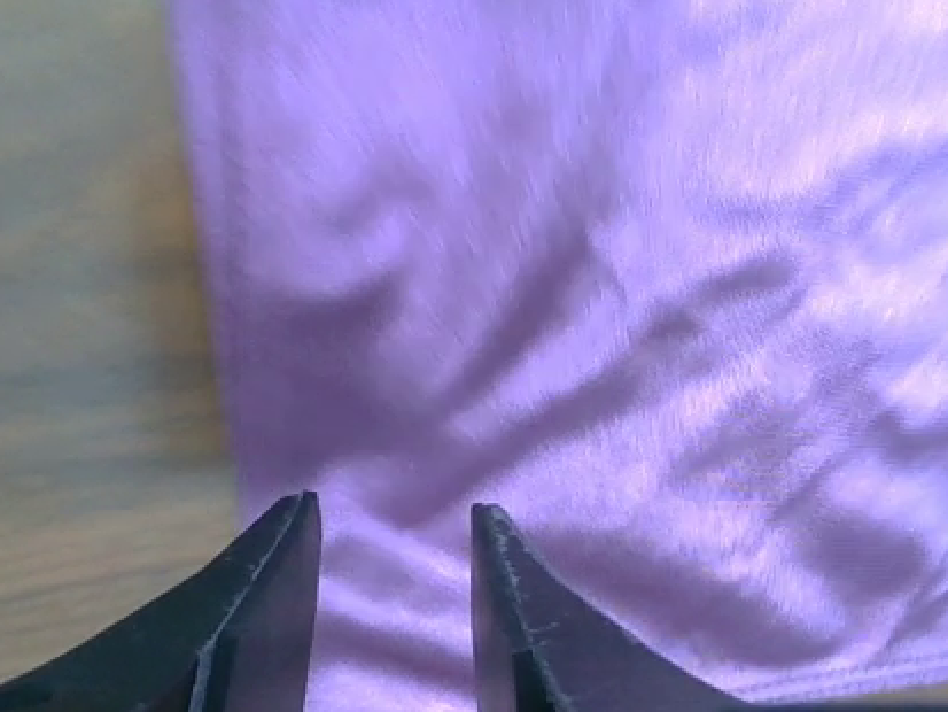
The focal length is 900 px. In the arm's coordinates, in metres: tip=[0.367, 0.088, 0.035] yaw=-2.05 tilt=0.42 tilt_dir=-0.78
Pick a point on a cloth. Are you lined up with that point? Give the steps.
Cloth: pixel (680, 173)
Where the gripper would land: (379, 441)
Offset right in the image ≈ 0.054 m
Offset up in the image ≈ 0.050 m
Image right, in the arm's axes = (cos(yaw), sin(yaw)) = (cos(-2.05), sin(-2.05)) = (-0.461, -0.887)
Image up, in the arm's axes = (-sin(yaw), cos(yaw)) = (0.887, -0.461)
Move = offset right · image right + offset up · image up = 0.054 · (-0.461, -0.887) + 0.050 · (0.887, -0.461) = (0.019, -0.071) m
Goal = tip + move = (0.367, 0.088) + (0.019, -0.071) = (0.386, 0.017) m
Length of the move = √(0.019² + (-0.071)²) = 0.073 m
Lined up (within 0.02 m)? 0.073 ≥ 0.02, so no
